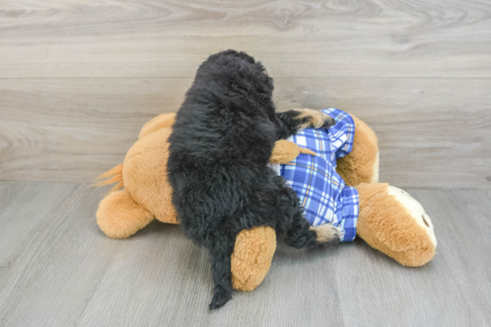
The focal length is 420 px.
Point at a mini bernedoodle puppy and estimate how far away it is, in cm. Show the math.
Pixel: (235, 164)
Edges: (227, 50), (229, 298)
Size in pixels = √((229 - 227)² + (298 - 50)²) = 248 px
Real size ≈ 30.7 cm
Distance from the camera = focal length · real size / size in pixels = 420 · 30.7 / 248 = 52.0 cm
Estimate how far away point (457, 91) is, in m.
0.669
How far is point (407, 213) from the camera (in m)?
0.568
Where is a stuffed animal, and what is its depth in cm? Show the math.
Pixel: (312, 178)
Edges: (97, 183), (423, 208)
Size in pixels = √((423 - 97)² + (208 - 183)²) = 327 px
Real size ≈ 46.2 cm
Distance from the camera = focal length · real size / size in pixels = 420 · 46.2 / 327 = 59.3 cm
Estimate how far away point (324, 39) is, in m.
0.654
